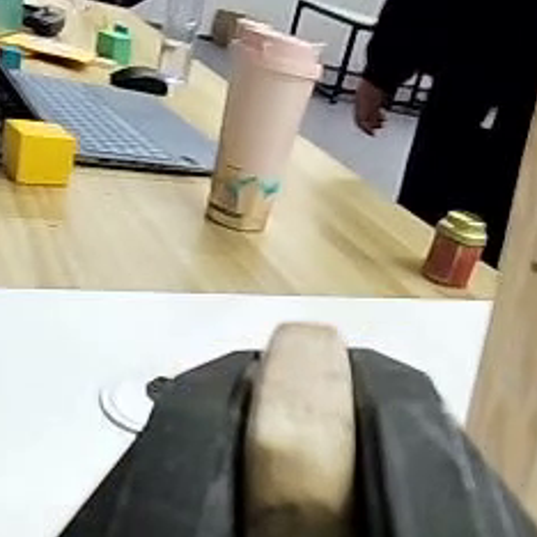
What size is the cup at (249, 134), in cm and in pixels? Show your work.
Physical size ≈ 18.3 cm
Endpoints: (220, 225), (283, 33)
Size in pixels = √((283 - 220)² + (225 - 33)²) = 202 px
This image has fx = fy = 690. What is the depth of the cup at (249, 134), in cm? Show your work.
Depth = focal length · physical size / size in pixels = 690 · 18.3 / 202 = 62.5 cm
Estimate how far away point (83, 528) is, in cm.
6.2
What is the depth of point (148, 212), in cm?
65.0
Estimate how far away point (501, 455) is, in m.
0.259
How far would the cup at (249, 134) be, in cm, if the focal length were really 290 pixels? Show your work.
Depth = focal length · physical size / size in pixels = 290 · 18.3 / 202 = 26.3 cm
